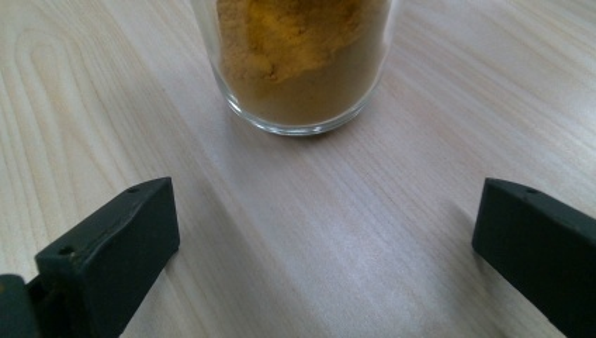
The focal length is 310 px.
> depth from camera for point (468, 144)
5.7 inches
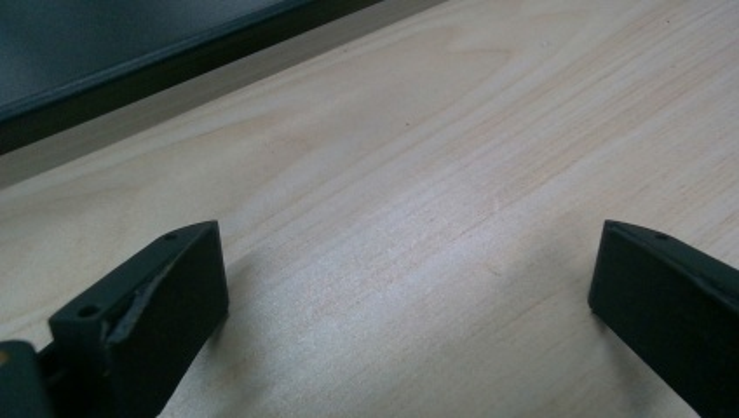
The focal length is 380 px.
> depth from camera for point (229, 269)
4.7 inches
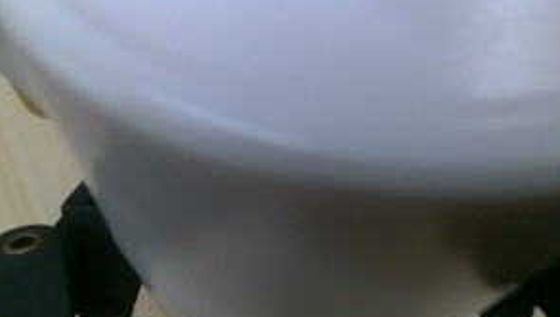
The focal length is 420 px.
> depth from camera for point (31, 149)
7.7 inches
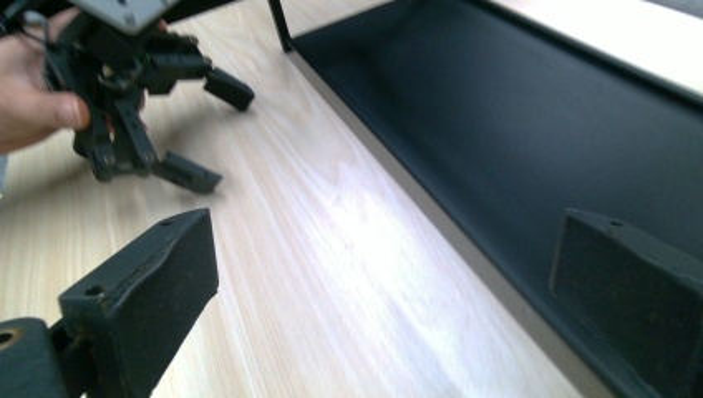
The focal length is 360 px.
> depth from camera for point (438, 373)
6.3 inches
